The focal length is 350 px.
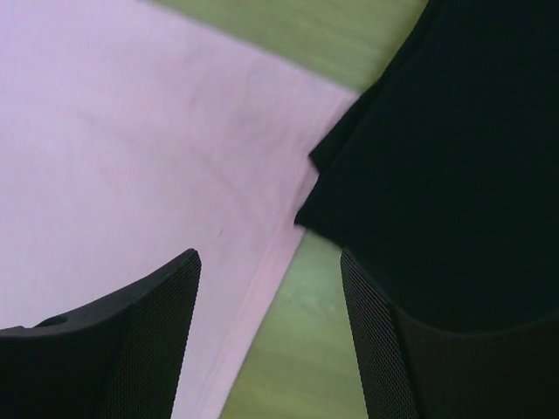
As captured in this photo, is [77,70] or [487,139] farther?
[77,70]

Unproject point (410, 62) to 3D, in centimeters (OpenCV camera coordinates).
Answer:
(7.9, -9.1, 20.8)

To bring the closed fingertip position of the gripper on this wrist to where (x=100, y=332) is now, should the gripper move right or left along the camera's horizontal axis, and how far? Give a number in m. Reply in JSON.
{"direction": "left", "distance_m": 0.032}

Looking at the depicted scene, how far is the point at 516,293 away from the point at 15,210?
1.252 ft

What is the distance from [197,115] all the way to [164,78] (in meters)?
0.034

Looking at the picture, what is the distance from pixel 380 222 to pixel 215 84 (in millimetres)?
151

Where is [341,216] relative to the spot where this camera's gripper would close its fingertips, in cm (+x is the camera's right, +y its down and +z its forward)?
(4.6, -1.7, 8.7)

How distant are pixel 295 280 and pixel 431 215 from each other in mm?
116

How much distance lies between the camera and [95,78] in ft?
0.808

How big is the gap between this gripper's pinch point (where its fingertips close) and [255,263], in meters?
0.132

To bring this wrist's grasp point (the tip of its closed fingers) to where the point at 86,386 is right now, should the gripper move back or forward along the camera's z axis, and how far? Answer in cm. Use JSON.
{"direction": "back", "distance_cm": 8.4}

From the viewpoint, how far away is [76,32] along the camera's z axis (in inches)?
9.42

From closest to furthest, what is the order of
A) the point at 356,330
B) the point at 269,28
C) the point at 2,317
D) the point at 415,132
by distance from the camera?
1. the point at 356,330
2. the point at 415,132
3. the point at 269,28
4. the point at 2,317

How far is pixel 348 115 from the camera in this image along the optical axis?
231mm

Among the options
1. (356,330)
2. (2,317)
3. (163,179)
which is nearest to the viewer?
(356,330)

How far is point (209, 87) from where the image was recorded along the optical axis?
24.7 cm

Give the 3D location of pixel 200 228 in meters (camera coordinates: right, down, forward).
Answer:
(-0.064, 0.013, 0.272)

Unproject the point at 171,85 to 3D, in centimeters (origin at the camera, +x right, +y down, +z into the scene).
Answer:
(-7.9, -9.1, 24.7)

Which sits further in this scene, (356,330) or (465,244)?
(465,244)

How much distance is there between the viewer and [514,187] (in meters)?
0.225

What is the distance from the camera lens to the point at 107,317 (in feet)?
0.257

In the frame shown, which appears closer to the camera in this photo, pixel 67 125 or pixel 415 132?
pixel 415 132

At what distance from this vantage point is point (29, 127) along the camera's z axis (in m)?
0.255

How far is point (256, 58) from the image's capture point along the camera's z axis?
0.242 metres

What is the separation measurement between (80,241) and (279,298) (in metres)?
0.168

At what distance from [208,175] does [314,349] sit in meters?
0.172

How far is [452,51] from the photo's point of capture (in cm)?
20.7
